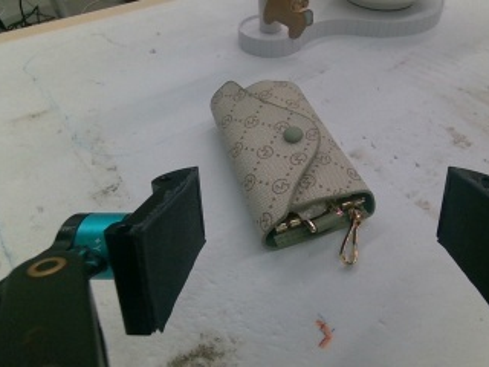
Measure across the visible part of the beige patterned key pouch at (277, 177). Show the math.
True span ≈ 5.7 cm
Edges: (244, 192), (339, 150)
Span in the image = √((339 − 244)² + (192 − 150)²) = 104 px
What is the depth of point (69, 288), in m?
0.058
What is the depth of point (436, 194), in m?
0.194
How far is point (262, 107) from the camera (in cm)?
19.0
